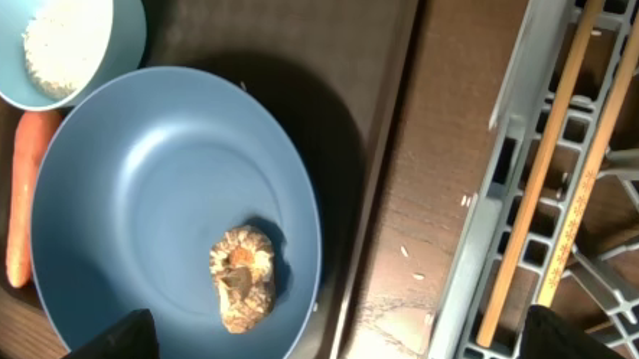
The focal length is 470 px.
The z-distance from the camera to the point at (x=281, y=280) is 29.6 cm.
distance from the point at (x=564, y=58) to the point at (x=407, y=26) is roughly 8.8 cm
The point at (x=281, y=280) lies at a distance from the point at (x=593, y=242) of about 18.0 cm.
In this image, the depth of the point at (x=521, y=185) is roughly 24.0 cm.
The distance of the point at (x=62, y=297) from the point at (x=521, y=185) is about 29.1 cm.
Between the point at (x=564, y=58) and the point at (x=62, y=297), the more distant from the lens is the point at (x=62, y=297).
